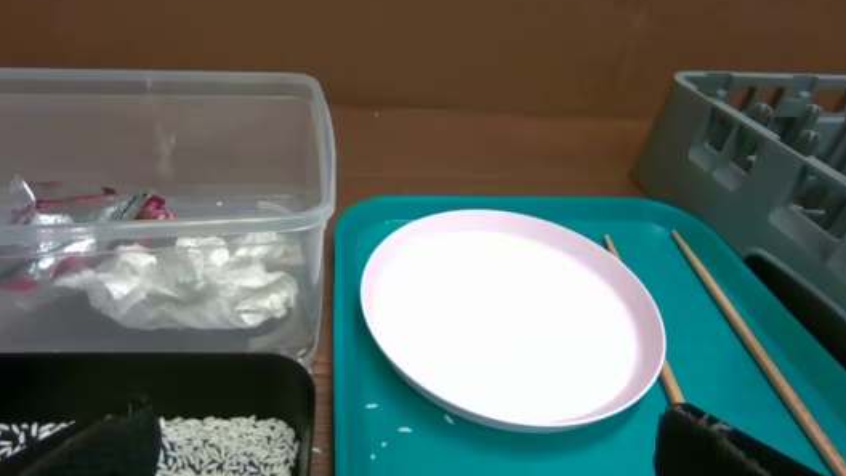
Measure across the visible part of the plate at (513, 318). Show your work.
Real span ≈ 18.2 cm
Opposite edges: (361, 283), (662, 359)
Span in pixels = √((662 − 361)² + (359 − 283)²) = 310 px
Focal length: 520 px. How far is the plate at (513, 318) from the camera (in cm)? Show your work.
Depth = focal length × real span ÷ span in pixels = 520 × 18.2 ÷ 310 = 30.5 cm
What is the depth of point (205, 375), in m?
0.244
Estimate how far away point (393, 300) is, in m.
0.331
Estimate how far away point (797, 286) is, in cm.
34.6
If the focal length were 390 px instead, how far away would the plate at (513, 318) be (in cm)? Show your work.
Depth = focal length × real span ÷ span in pixels = 390 × 18.2 ÷ 310 = 22.9 cm
